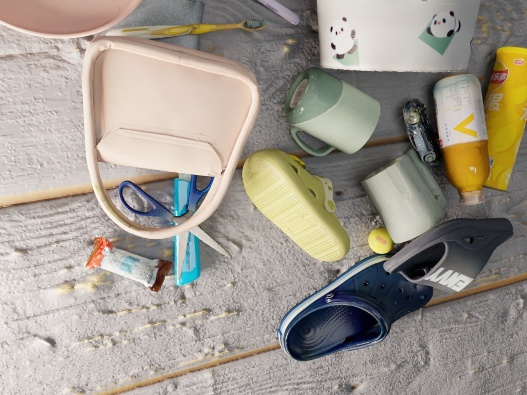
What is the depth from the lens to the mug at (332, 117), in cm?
67.8
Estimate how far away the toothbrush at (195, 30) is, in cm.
60.3
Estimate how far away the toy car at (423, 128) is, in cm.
75.0
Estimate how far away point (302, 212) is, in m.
0.652
